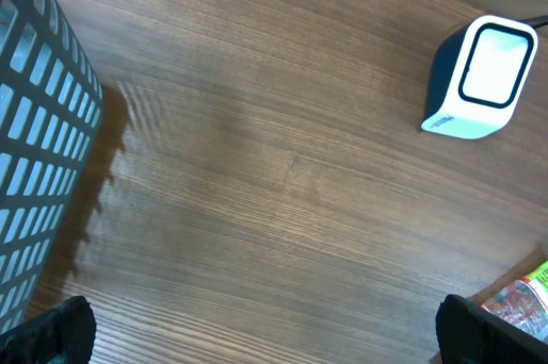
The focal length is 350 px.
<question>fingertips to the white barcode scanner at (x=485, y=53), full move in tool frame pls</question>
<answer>right 0.243 m / up 0.044 m / forward 0.341 m</answer>
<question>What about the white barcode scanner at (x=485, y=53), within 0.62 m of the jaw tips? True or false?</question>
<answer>true</answer>
